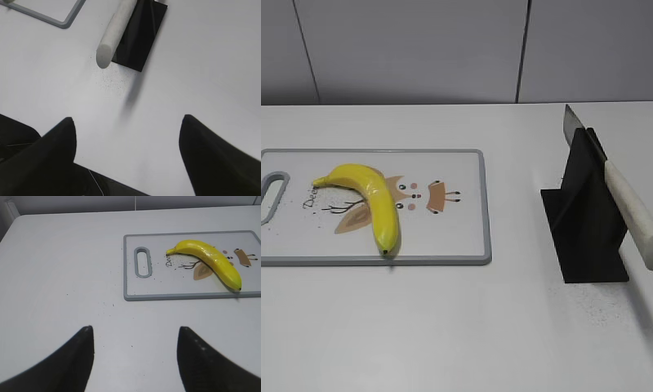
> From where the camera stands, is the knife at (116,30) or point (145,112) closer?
The knife at (116,30)
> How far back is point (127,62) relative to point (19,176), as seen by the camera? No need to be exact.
0.30 meters
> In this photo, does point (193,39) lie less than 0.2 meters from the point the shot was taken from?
No
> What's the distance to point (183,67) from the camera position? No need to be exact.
0.37 meters
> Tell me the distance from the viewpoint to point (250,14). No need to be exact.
0.41 meters
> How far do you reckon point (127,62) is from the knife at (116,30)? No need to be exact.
0.14 meters
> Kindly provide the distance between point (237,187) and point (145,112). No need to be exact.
0.28 meters
